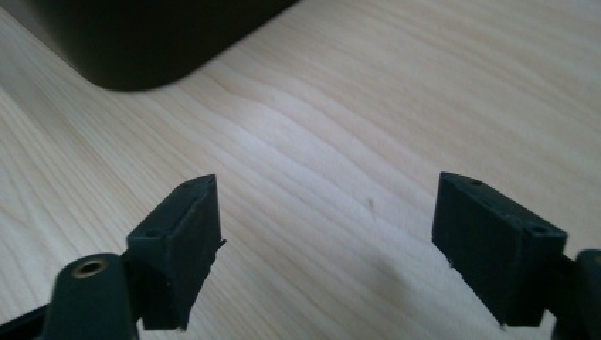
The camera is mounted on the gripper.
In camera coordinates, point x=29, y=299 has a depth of 0.114 metres.
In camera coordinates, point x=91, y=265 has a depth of 0.061 metres.
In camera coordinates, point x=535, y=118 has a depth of 0.160 metres.
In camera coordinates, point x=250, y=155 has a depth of 0.147 metres.
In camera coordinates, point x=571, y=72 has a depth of 0.177 metres.
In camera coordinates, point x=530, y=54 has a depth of 0.185 metres.
